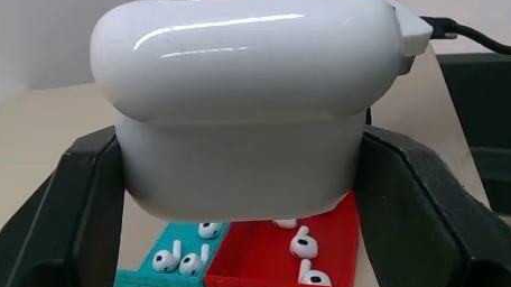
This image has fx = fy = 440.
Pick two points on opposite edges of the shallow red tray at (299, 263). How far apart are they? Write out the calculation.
Physical size ~ 8.0 cm
Edges: (215, 256), (355, 268)
Apparent size = sqrt((355 - 215)**2 + (268 - 256)**2) = 141 px
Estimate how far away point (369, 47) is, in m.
0.07
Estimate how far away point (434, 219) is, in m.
0.06
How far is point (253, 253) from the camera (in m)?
0.29
